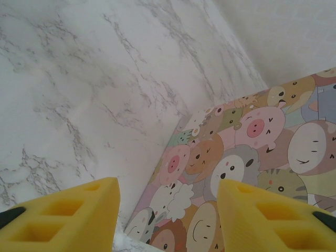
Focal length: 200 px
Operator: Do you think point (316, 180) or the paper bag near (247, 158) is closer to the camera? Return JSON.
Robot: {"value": "point (316, 180)"}
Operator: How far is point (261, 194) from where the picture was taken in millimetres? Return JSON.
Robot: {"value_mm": 75}
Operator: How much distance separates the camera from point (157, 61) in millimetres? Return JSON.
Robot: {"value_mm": 370}
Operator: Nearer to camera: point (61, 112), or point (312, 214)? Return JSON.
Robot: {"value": "point (312, 214)"}
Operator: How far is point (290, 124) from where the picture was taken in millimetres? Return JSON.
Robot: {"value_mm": 198}
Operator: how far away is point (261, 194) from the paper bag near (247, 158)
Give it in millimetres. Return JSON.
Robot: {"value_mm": 140}
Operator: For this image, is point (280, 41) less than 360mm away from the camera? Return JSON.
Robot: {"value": false}
